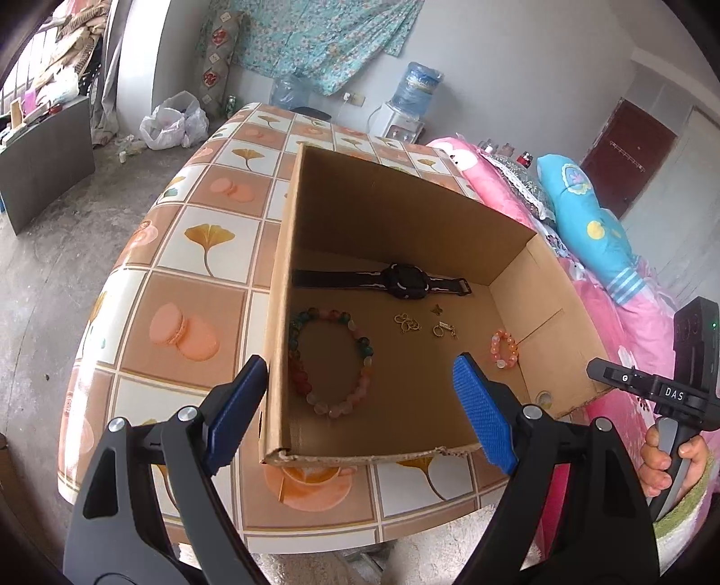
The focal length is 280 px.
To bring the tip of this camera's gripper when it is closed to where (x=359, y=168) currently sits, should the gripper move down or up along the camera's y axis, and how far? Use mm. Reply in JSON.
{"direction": "up", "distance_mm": 137}

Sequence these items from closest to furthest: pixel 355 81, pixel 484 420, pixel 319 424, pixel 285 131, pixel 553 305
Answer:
pixel 484 420, pixel 319 424, pixel 553 305, pixel 285 131, pixel 355 81

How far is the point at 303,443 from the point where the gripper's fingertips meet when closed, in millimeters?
91

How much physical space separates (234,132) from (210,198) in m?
0.21

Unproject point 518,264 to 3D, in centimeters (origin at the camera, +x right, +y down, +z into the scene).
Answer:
(20.7, -2.9, 32.3)

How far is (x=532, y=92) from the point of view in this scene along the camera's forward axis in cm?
154.6

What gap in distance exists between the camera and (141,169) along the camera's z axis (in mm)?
884

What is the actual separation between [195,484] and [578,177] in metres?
0.98

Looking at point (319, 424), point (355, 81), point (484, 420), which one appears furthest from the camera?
point (355, 81)

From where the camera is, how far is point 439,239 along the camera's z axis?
0.971 feet

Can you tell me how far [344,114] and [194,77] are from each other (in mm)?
1115

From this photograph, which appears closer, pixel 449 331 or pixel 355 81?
pixel 449 331

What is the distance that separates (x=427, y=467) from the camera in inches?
7.19

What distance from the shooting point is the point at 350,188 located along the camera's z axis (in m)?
0.24

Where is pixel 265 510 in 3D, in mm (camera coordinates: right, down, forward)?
(-61, 144, 124)

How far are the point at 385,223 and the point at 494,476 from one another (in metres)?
0.27

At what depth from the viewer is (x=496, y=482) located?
187 mm

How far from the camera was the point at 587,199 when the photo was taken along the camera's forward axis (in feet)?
1.88

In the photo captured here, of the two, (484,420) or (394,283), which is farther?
(394,283)

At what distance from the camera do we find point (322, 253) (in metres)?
0.29

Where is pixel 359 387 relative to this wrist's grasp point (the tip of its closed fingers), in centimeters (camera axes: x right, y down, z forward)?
(-0.1, 4.4, 7.5)

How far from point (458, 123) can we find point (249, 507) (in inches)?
93.36

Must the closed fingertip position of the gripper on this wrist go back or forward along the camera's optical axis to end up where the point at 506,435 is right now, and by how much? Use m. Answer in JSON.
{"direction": "back", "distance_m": 0.066}

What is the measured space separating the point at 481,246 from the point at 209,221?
311 mm

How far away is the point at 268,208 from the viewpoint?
0.30m

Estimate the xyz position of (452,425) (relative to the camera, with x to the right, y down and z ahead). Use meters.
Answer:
(0.082, 0.125, 0.216)
